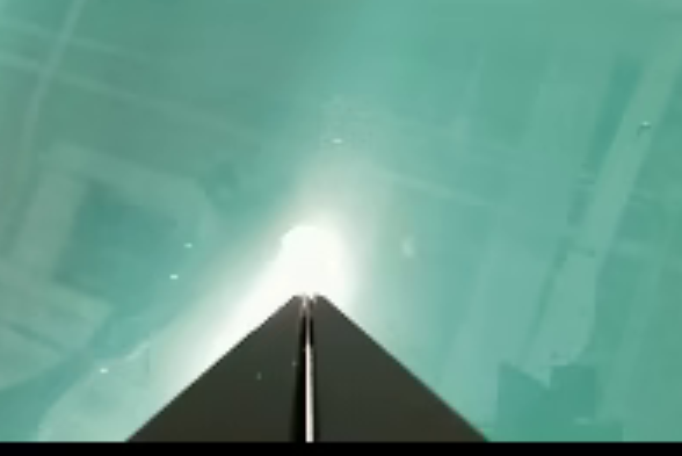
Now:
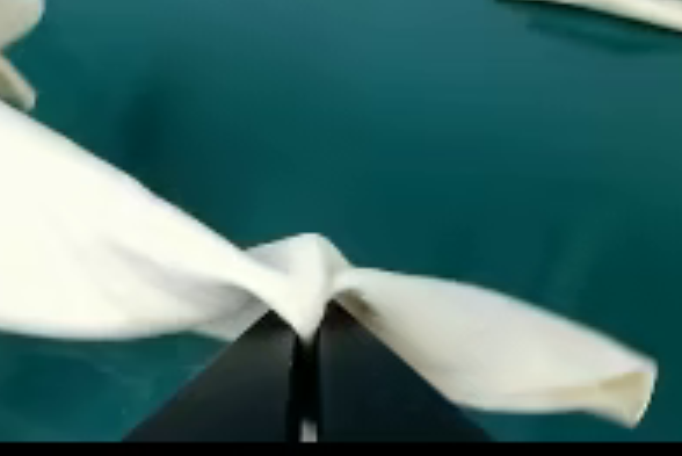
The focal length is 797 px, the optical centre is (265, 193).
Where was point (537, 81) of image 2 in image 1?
out of view
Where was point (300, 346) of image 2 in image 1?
on the gripper
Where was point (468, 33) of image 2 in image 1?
out of view
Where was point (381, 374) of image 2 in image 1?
on the gripper
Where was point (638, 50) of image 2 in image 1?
out of view
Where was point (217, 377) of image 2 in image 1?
on the gripper
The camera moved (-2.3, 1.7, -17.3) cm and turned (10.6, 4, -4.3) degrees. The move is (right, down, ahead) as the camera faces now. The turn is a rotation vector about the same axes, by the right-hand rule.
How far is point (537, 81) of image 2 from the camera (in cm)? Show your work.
Same point in image 1: out of view, so can't triangulate
Depth ≈ 58.6 cm
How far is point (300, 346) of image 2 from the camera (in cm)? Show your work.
Same point in image 1: it moves with the camera, so can't triangulate
Depth ≈ 14.5 cm
